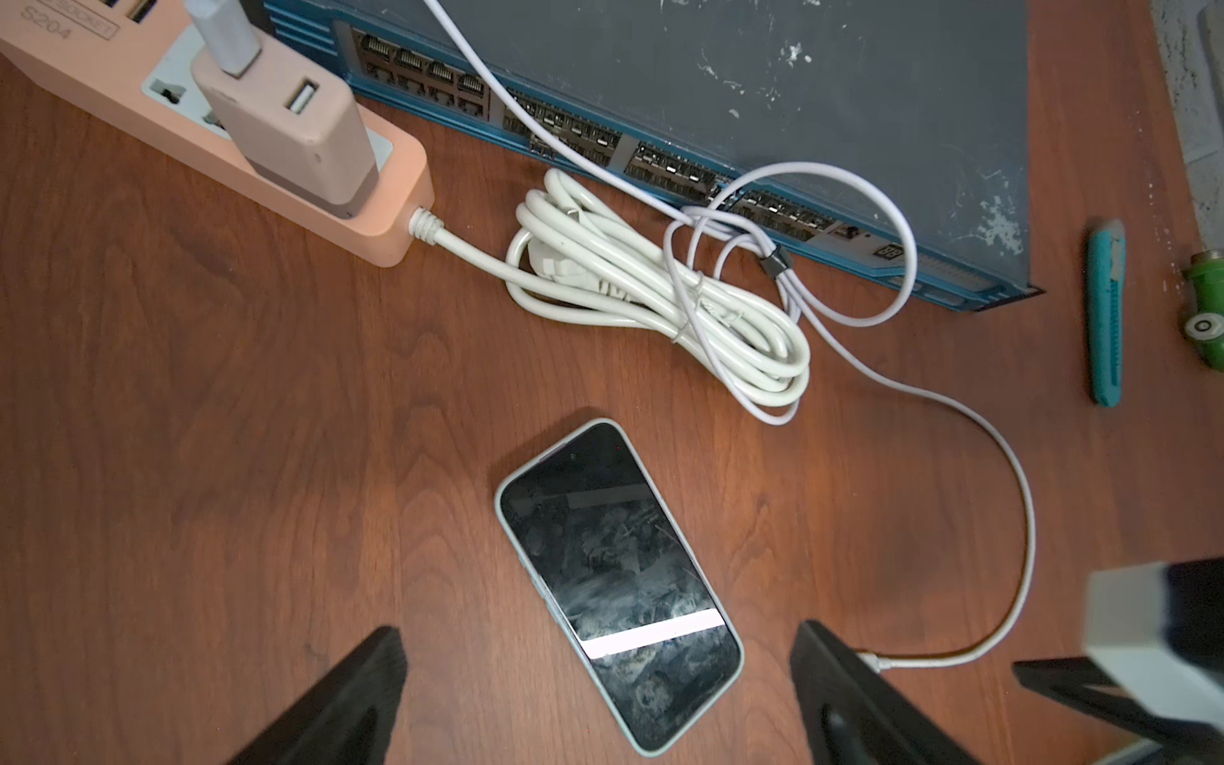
Can I get the width of the phone? Reply in plain English. -> About 7.5 cm across.
Please, the length of the phone? Reply in plain English. -> I make the phone about 15.3 cm.
From where this photo was taken, how far away is the power strip? Reply in plain English. -> Looks like 15.9 cm.
What's the depth to the phone? Reply in plain English. -> Around 21.3 cm.
